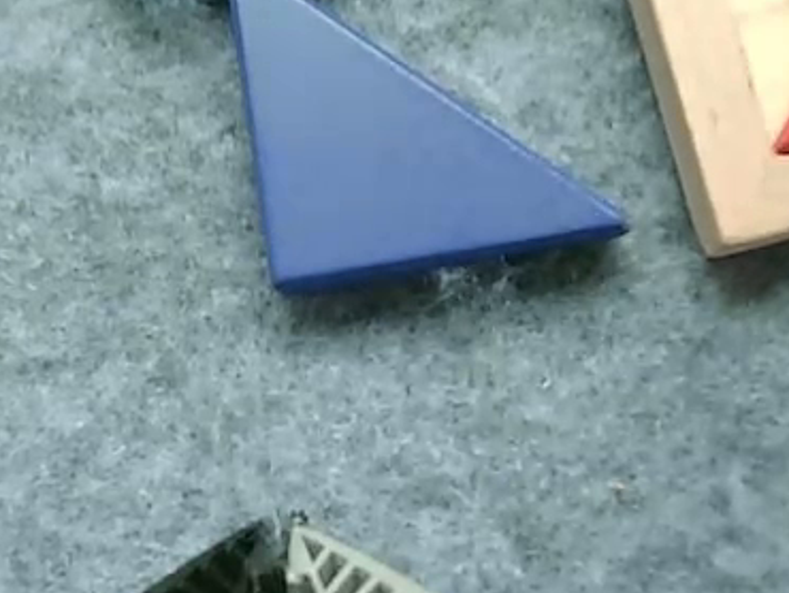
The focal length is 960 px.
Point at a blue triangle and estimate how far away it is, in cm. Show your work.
Position in the image: (382, 156)
Endpoints: (285, 294), (430, 82)
Apparent size = √((430 − 285)² + (294 − 82)²) = 257 px
True size ≈ 3.3 cm
Distance = focal length × true size / apparent size = 960 × 3.3 / 257 = 12.3 cm
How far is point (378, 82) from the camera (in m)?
0.127
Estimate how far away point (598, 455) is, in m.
0.131
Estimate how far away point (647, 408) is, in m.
0.131
